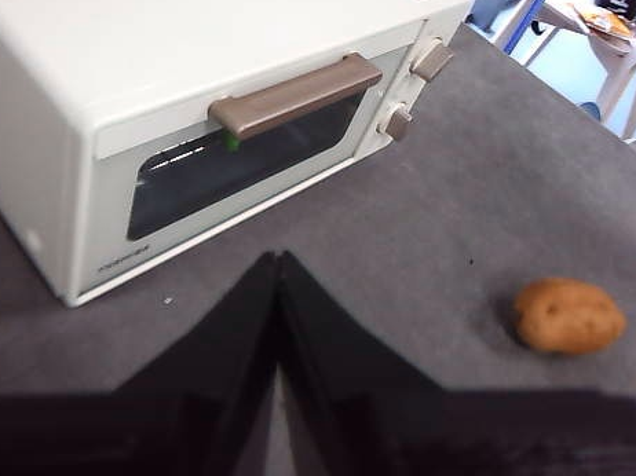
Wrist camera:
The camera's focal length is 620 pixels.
- est. length of the brown potato: 8.9 centimeters.
- nearer to lens (the brown door handle at (248, 114) / the brown potato): The brown door handle.
- width of the brown potato in scene: 6.1 centimeters.
